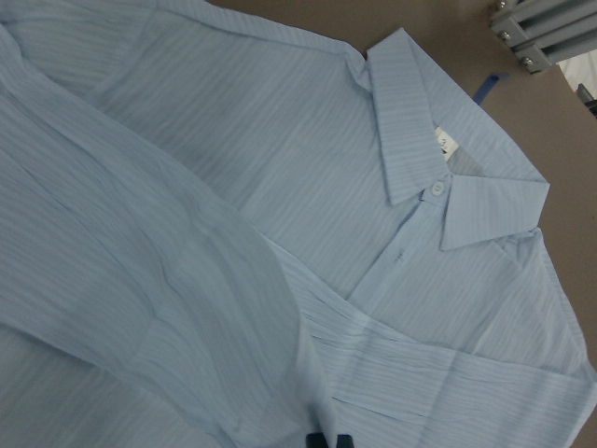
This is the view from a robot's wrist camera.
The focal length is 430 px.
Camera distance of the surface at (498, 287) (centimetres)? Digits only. 39.0
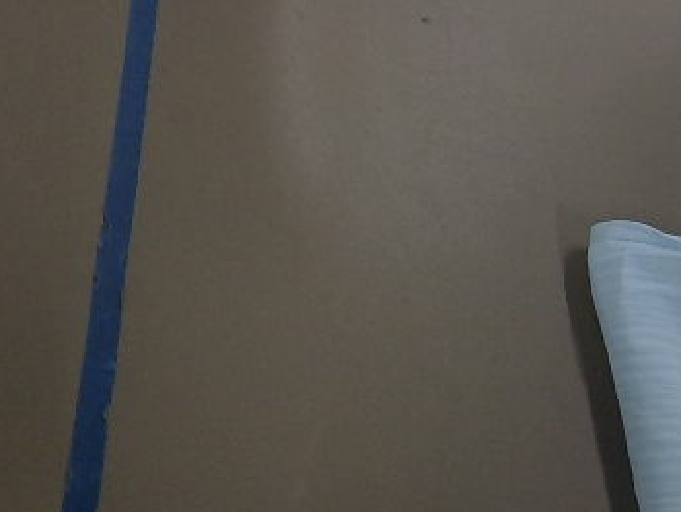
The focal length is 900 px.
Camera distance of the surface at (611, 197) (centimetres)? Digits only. 38.8
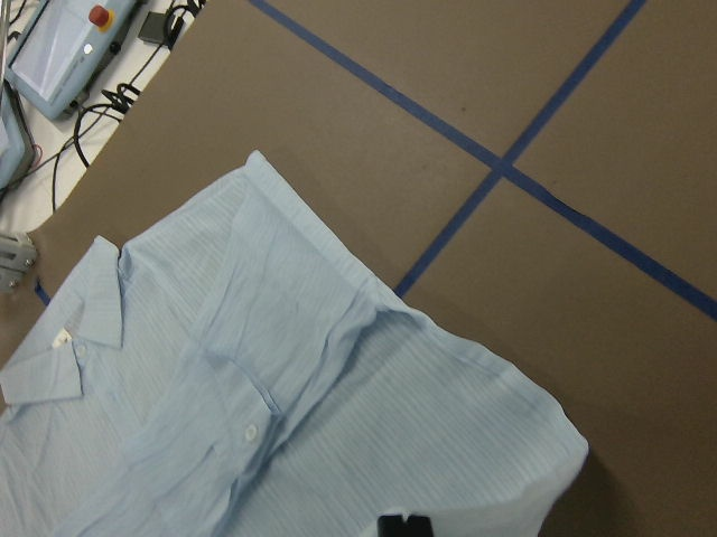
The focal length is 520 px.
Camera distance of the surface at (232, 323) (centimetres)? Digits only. 45.9
